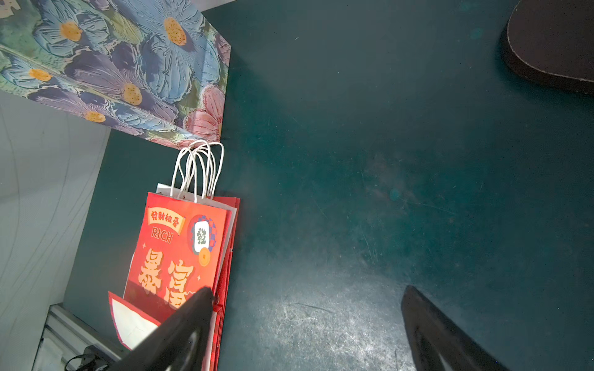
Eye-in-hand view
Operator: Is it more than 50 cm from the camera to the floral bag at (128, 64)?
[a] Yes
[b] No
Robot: [b]
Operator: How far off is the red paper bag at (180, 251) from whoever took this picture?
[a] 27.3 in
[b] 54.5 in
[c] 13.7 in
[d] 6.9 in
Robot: [c]
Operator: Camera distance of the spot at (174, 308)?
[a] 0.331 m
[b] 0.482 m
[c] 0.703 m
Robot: [a]
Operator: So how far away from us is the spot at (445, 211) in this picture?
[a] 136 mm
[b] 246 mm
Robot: [b]
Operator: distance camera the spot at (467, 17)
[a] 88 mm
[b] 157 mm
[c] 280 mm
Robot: [c]
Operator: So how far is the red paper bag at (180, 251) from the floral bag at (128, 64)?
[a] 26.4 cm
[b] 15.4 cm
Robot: [a]
